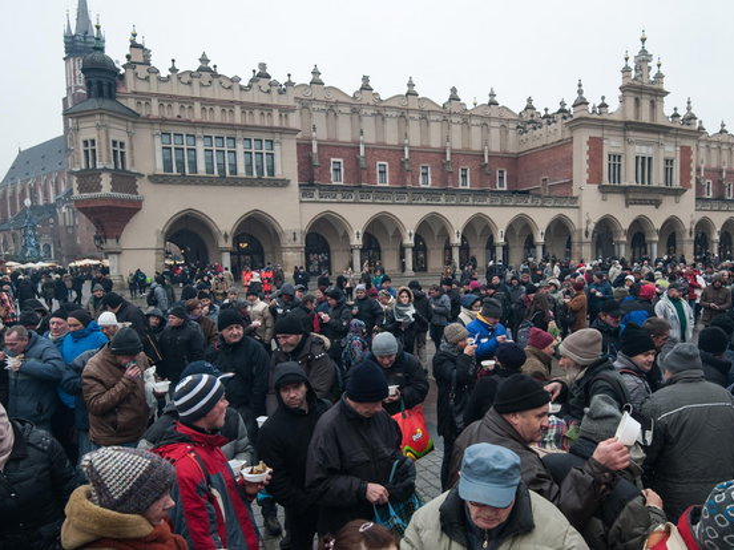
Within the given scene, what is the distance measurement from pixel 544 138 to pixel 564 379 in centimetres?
3278

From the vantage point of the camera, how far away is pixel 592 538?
221cm

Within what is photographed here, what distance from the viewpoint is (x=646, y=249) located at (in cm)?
3504

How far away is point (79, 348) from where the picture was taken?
17.6ft

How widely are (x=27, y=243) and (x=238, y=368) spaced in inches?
2330

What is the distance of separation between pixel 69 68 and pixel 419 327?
71134 mm

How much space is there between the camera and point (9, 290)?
20.4m

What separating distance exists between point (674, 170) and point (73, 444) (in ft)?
121

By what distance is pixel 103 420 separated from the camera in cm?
423

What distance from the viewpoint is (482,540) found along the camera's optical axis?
203 centimetres

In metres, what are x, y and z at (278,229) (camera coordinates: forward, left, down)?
(25.83, 4.09, -2.17)

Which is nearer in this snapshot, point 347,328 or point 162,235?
point 347,328

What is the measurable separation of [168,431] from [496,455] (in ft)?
6.73

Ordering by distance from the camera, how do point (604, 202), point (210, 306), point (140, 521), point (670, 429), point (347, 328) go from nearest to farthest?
point (140, 521)
point (670, 429)
point (347, 328)
point (210, 306)
point (604, 202)

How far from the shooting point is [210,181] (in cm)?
2478

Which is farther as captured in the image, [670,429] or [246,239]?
[246,239]

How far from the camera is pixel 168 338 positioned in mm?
6225

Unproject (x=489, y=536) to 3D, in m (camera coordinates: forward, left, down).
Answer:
(2.03, -0.48, 1.01)

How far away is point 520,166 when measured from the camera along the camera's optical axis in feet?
117

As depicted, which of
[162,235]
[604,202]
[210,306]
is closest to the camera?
[210,306]

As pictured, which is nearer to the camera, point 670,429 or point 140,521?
point 140,521

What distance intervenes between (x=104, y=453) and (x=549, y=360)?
11.5 ft

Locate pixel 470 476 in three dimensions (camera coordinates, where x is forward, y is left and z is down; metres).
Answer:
(1.97, -0.39, 0.75)
